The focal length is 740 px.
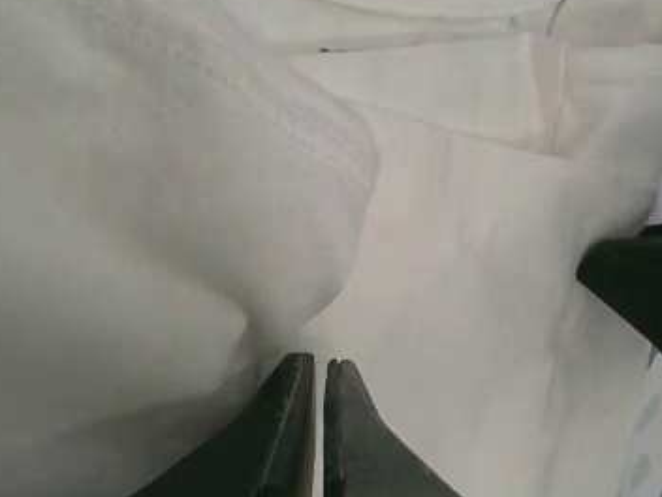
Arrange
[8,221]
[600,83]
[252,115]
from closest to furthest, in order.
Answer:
1. [8,221]
2. [252,115]
3. [600,83]

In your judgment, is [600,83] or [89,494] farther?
[600,83]

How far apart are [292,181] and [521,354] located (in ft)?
0.35

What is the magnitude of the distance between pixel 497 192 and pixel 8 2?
0.13 m

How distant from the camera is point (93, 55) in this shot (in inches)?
4.57

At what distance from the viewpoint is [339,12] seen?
5.99 inches

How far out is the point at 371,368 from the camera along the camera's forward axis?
0.17 metres

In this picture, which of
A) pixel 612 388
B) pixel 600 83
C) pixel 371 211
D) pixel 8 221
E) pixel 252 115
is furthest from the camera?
pixel 612 388

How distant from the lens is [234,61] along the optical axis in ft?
0.43

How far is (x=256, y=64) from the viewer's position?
0.14 meters

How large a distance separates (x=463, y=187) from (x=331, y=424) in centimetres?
9.7

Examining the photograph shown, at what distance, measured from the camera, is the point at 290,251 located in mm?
147

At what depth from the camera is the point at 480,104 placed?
18.6 cm

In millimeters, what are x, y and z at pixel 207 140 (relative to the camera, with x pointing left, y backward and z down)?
(22, -131, -19)

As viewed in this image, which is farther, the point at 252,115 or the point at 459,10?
the point at 459,10

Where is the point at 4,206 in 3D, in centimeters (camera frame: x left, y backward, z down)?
(4.9, -11.1, -0.6)

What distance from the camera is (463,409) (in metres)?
0.20

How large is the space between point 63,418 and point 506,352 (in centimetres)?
13.1

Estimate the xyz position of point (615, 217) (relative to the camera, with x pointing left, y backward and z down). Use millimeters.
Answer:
(-88, -223, -10)

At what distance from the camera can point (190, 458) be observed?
0.09 metres

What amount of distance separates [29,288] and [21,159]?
20 millimetres
